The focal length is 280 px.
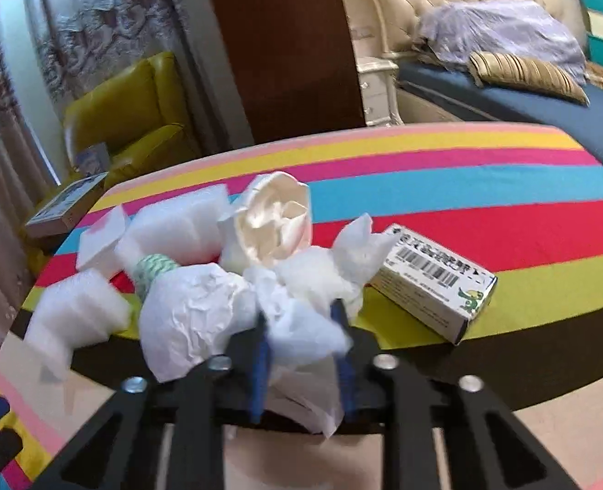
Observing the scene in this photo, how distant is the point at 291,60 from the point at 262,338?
1.953ft

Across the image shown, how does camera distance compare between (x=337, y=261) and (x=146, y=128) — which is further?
(x=146, y=128)

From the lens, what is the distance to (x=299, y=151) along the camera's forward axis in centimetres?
32.7

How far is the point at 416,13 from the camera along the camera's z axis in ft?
3.917

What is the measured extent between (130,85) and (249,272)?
4.947 feet

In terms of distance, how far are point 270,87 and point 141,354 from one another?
56.5cm

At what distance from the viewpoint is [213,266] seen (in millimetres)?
122

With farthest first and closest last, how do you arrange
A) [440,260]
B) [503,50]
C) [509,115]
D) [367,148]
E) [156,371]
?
[503,50] → [509,115] → [367,148] → [440,260] → [156,371]

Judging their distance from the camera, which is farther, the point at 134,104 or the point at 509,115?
the point at 134,104

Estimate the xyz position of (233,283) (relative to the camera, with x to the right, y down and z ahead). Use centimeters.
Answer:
(-2.8, 1.6, 11.2)

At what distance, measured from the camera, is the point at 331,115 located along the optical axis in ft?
1.977

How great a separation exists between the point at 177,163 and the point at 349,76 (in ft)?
2.798

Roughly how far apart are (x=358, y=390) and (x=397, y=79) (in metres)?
1.846

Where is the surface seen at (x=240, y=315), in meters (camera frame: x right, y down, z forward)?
(-0.023, 0.027, 0.104)

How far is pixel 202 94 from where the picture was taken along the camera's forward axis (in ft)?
4.565

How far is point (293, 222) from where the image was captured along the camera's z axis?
0.166m

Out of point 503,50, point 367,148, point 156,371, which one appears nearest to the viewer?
point 156,371

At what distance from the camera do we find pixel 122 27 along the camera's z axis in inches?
41.25

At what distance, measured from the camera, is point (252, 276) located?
0.118 m

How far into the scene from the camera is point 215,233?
20.2 cm

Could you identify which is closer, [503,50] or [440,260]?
[440,260]

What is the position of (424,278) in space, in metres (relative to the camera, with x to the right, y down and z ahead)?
(0.059, 0.017, 0.128)

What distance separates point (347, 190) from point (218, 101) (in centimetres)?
135.1
